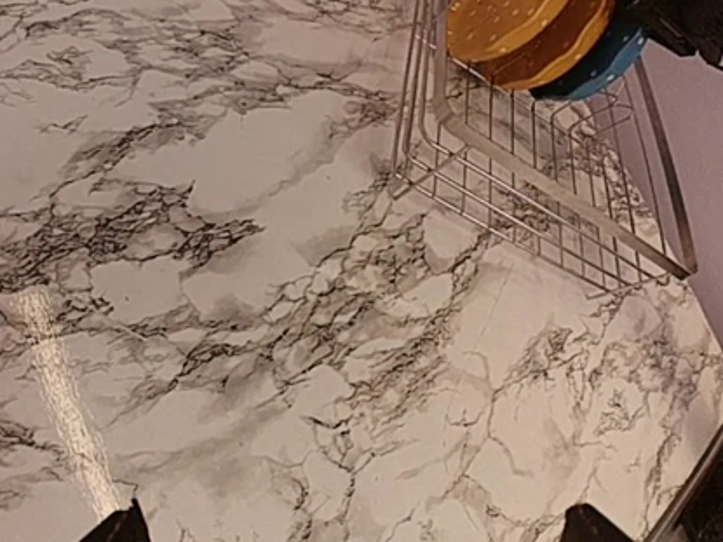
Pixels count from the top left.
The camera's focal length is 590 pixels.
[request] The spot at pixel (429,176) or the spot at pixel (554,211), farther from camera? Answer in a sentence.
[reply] The spot at pixel (554,211) is the more distant one.
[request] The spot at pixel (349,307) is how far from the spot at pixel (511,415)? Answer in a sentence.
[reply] I get 0.158m.
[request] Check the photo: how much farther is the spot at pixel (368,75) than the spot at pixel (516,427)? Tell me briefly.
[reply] Approximately 0.090m.
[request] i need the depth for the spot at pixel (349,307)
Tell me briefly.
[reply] About 0.411m from the camera.
